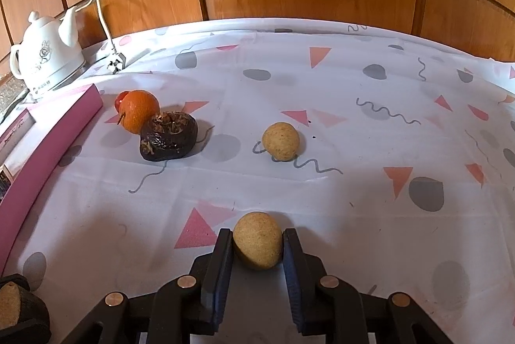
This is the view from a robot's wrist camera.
### If the dark rough fruit at (169, 135) drifted to the right in the image, would it gain clearance from the small tan ball-shaped fruit at (256, 233)?
no

### Would shifting the dark rough fruit at (169, 135) to the left, in the camera's view, reduce its clearance from the small tan ball-shaped fruit at (256, 233)?
no

### A robot reported the dark rough fruit at (169, 135) as the more distant object compared with the small tan ball-shaped fruit at (256, 233). Was that report accurate?
yes

### If a photographer sorted just the dark rough fruit at (169, 135) and the small tan ball-shaped fruit at (256, 233) into near and far layers, would the small tan ball-shaped fruit at (256, 233) go in the background or the foreground?
the foreground

